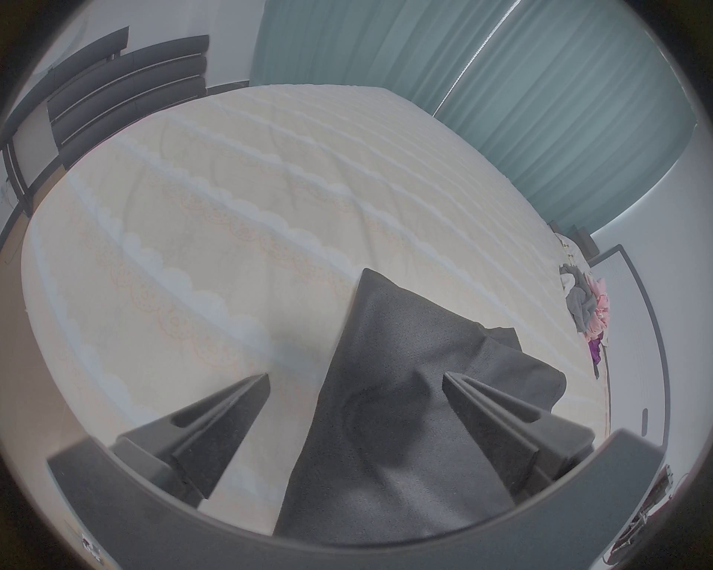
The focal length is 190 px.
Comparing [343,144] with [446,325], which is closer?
[446,325]

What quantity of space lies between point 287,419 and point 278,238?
0.391ft

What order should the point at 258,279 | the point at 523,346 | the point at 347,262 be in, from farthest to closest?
the point at 523,346, the point at 347,262, the point at 258,279

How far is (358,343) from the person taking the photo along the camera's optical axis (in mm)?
116

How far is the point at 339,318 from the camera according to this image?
12.8 cm

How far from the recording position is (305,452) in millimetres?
83

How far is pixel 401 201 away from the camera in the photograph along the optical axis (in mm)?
222

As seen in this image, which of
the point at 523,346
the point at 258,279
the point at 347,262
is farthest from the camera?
the point at 523,346

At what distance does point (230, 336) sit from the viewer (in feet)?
0.312

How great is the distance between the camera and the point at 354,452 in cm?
8.8

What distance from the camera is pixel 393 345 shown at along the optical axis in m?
0.116

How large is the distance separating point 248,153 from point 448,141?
2.345 ft

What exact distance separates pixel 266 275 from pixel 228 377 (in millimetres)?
67

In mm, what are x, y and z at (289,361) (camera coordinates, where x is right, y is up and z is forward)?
(-38, -44, 103)

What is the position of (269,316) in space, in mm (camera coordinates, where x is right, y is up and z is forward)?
(-53, -19, 109)

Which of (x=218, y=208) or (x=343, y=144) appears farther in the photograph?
(x=343, y=144)

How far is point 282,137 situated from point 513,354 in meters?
0.364

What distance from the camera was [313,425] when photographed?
3.58 inches

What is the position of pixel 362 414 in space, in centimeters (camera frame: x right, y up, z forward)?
(0.4, -7.5, 9.9)

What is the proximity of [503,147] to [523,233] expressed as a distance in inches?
44.81

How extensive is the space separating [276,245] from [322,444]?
0.131 metres

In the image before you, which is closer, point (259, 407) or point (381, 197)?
point (259, 407)

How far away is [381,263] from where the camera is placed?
163mm
